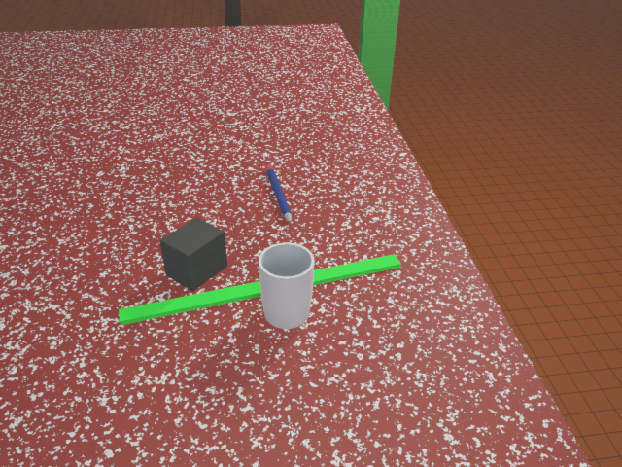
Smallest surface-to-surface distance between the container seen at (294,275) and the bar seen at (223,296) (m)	0.007
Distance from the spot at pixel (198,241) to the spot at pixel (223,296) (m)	0.056
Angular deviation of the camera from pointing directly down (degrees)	53
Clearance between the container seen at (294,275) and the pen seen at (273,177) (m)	0.109
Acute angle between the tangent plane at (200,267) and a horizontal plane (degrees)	90
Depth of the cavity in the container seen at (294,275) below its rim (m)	0.060
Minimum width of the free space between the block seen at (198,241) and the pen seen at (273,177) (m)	0.091
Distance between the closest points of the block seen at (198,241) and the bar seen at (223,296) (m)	0.008
